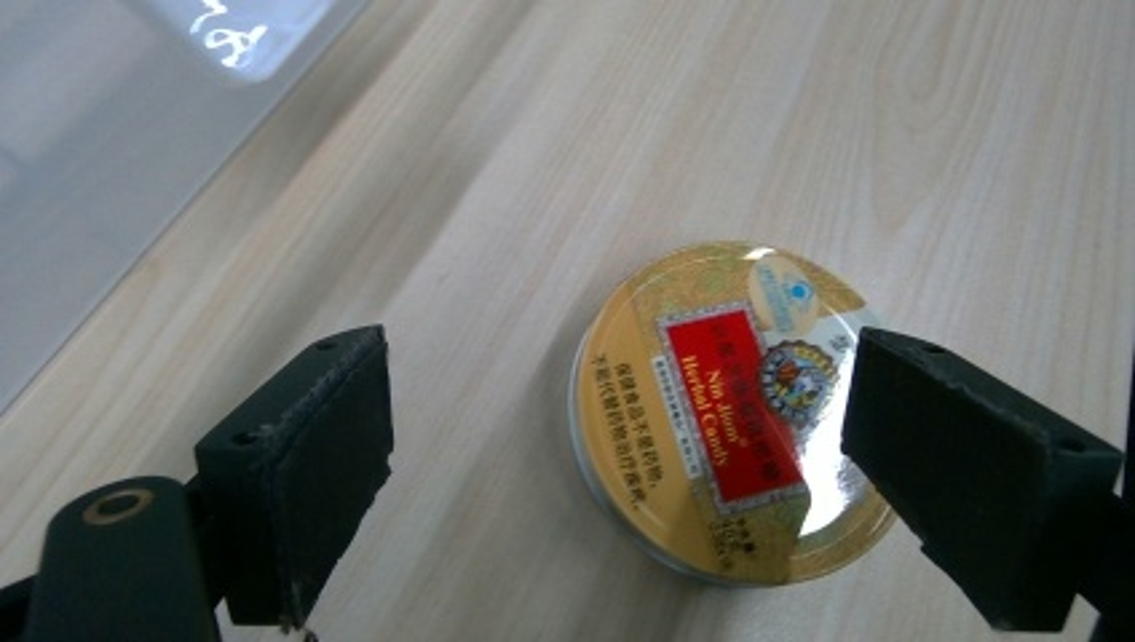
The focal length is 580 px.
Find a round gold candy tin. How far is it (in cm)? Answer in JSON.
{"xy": [716, 359], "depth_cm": 12.0}
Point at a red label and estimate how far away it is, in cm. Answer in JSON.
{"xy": [745, 434], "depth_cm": 11.5}
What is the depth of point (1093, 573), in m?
0.06
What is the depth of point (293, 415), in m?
0.07
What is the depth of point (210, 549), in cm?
6.3
